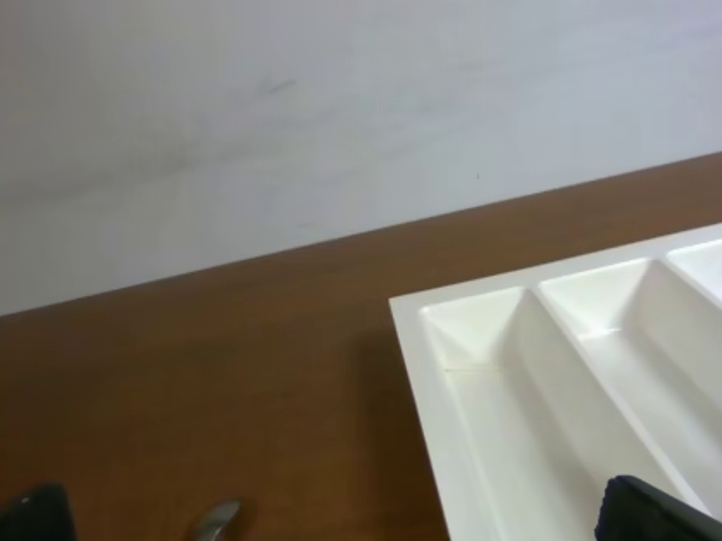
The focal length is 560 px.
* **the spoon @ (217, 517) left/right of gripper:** left
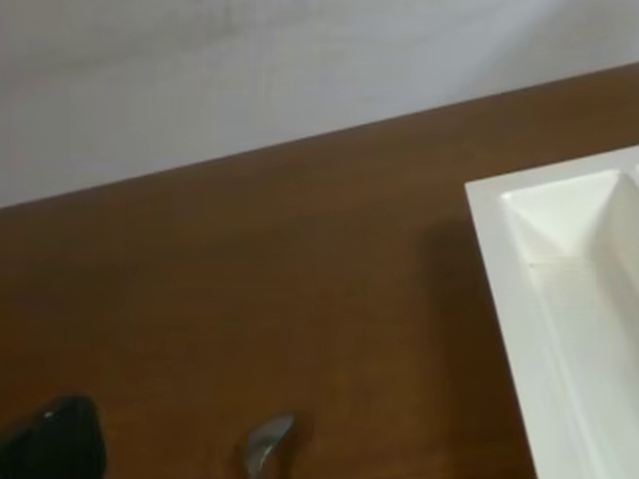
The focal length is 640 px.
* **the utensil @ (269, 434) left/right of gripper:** left
